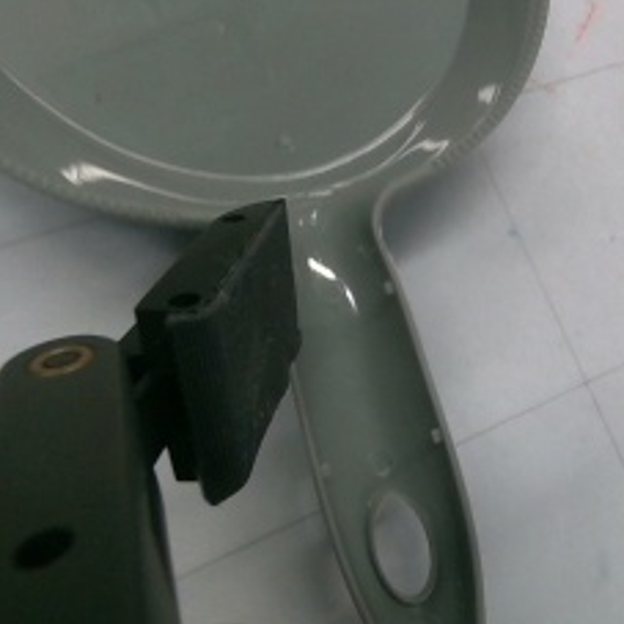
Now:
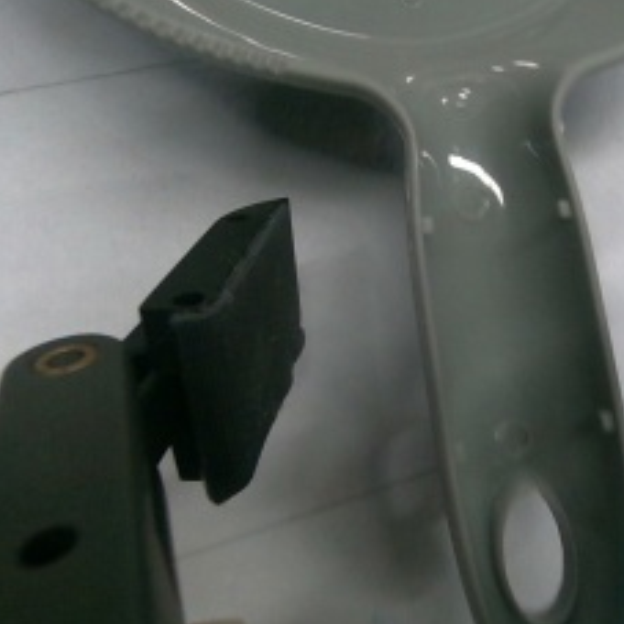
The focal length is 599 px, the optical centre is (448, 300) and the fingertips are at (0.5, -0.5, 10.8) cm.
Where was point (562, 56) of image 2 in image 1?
[387, 175]
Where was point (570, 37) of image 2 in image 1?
[399, 158]
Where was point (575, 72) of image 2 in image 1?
[392, 188]
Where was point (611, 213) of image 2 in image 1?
[460, 283]
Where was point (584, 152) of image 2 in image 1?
[430, 241]
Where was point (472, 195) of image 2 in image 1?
[329, 286]
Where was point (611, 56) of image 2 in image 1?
[424, 170]
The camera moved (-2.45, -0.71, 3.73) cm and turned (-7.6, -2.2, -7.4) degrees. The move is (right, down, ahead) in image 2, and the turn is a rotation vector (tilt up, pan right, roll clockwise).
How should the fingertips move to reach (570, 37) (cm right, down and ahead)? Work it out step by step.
In image 1: (399, 158)
Lens distortion: small
Corrected for the turn = (399, 158) rotated by (7.6, 2.2, 7.4) degrees = (445, 67)
Shift in x = 445 − 570 = -125 px
Pixels from centre = 445 − 448 = -3 px
Depth = (focal length × move right − pixels from centre × move ahead) ÷ shift = (599 × (-2.45) − (-3) × 3.73) ÷ (-125) = (-1467.55 − (-11.19)) ÷ (-125) = -1456.36 ÷ (-125) = 11.7 cm
Right of the camera = (x − centre x) × depth ÷ focal length = (570 − 448) × 11.7 ÷ 599 = 2.4 cm
Down from the camera = (y − centre y) × depth ÷ focal length = (37 − 300) × 11.7 ÷ 599 = -5.1 cm
From the fingertips = (right, down, depth) − fingertips = (2.4, -5.1, 11.7) − (0.5, -0.5, 10.8) = (1.9, -4.6, 0.9) cm
Between the fingers? no
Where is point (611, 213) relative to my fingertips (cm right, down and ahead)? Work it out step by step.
In image 1: (460, 283)
Lens distortion: small
Corrected for the turn = (460, 283) rotated by (7.6, 2.2, 7.4) degrees = (491, 206)
Shift in x = 491 − 611 = -120 px
Pixels from centre = 491 − 448 = 43 px
Depth = (focal length × move right − pixels from centre × move ahead) ÷ shift = (599 × (-2.45) − 43 × 3.73) ÷ (-120) = (-1467.55 − 160.39) ÷ (-120) = -1627.94 ÷ (-120) = 13.6 cm
Right of the camera = (x − centre x) × depth ÷ focal length = (611 − 448) × 13.6 ÷ 599 = 3.7 cm
Down from the camera = (y − centre y) × depth ÷ focal length = (213 − 300) × 13.6 ÷ 599 = -2.0 cm
From the fingertips = (right, down, depth) − fingertips = (3.7, -2.0, 13.6) − (0.5, -0.5, 10.8) = (3.2, -1.5, 2.8) cm
Between the fingers? no
